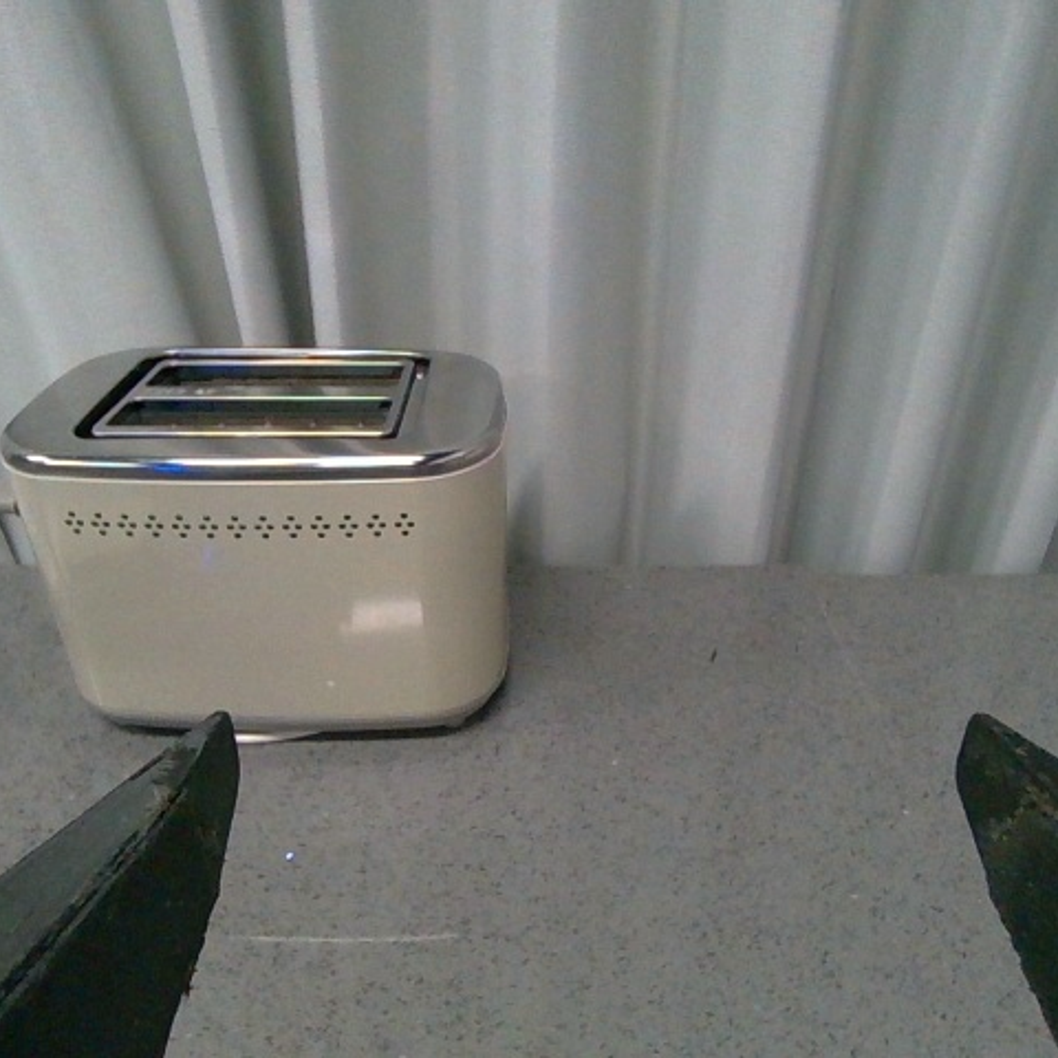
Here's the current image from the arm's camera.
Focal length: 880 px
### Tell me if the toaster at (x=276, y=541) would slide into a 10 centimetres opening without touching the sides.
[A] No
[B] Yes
[A] No

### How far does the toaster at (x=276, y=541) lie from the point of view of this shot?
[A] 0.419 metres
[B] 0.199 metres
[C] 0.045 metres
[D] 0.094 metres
[A] 0.419 metres

